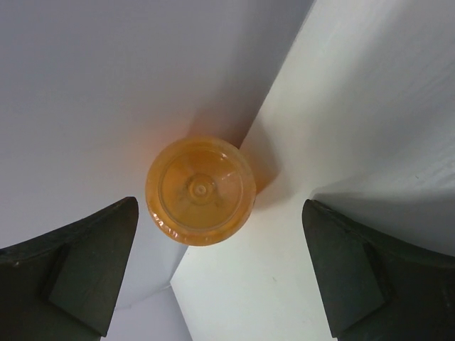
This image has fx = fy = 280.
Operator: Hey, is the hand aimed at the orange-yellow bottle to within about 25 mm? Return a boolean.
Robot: True
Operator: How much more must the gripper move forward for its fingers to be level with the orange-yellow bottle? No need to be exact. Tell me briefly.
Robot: About 12 mm along the axis.
